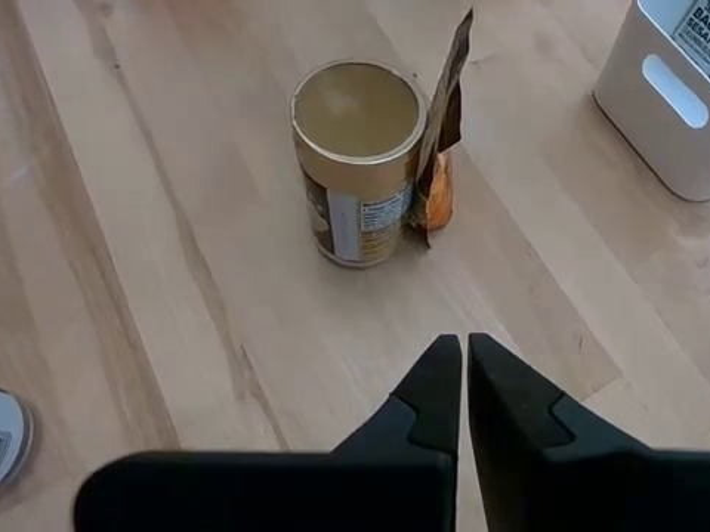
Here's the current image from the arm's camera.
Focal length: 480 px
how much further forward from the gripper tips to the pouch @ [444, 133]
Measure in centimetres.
11.5 cm.
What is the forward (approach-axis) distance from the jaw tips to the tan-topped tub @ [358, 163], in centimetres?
10.2 cm.
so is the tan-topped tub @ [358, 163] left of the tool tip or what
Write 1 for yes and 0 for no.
1
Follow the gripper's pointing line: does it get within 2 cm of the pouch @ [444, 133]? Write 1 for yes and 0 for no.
0
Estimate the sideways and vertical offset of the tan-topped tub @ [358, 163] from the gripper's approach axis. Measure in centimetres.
3.4 cm left, 2.8 cm up.
